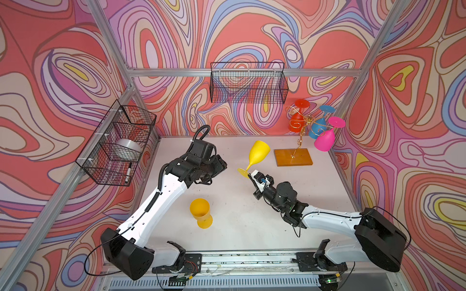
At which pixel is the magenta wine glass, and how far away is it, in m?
(325, 141), 0.890 m
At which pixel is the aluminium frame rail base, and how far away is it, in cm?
(267, 270), 73.9 cm
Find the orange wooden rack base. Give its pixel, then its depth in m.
(294, 157), 1.105 m
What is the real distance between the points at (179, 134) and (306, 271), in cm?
106.8
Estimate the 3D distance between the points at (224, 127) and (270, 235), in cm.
73.2
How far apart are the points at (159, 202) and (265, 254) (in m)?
0.562
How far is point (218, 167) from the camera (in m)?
0.665
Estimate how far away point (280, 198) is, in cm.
62.1
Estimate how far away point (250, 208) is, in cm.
90.7
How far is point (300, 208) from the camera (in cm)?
63.2
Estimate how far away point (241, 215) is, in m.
0.882
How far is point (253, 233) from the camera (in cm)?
83.9
